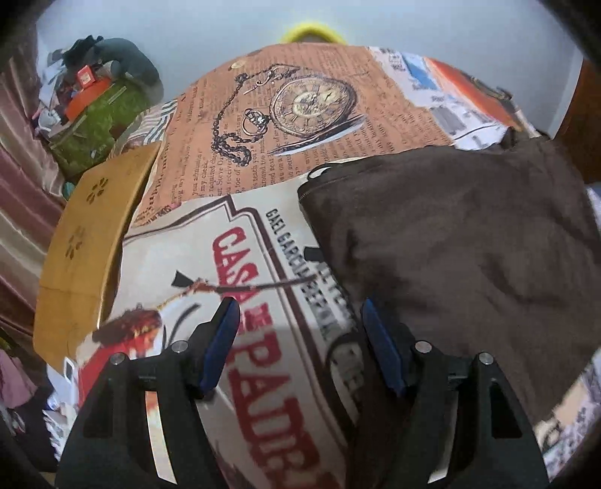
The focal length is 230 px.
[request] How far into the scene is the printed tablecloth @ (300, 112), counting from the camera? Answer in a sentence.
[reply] From the lens, the printed tablecloth @ (300, 112) is about 34.1 centimeters away.
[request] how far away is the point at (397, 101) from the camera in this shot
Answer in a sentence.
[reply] The distance between the lens and the point at (397, 101) is 31.1 centimeters.
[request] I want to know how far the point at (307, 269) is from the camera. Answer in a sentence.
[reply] The point at (307, 269) is at a depth of 21.0 centimeters.
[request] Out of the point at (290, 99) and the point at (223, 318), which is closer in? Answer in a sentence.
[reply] Comparing the point at (290, 99) and the point at (223, 318), the smaller distance from the camera belongs to the point at (223, 318).
